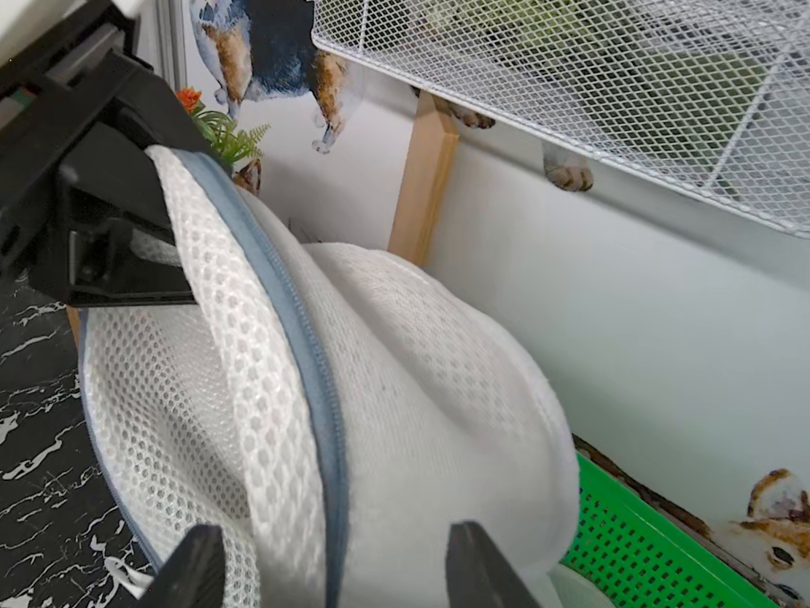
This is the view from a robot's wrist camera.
EE-frame vertical error the basket at <744, 86>	5.0 centimetres up
fingertip-to-laundry bag at <326, 412> distance	2.4 centimetres
sideways move to the basket at <744, 86>	22.9 centimetres right
the basket at <744, 86> depth along approach from fingertips	23.1 centimetres
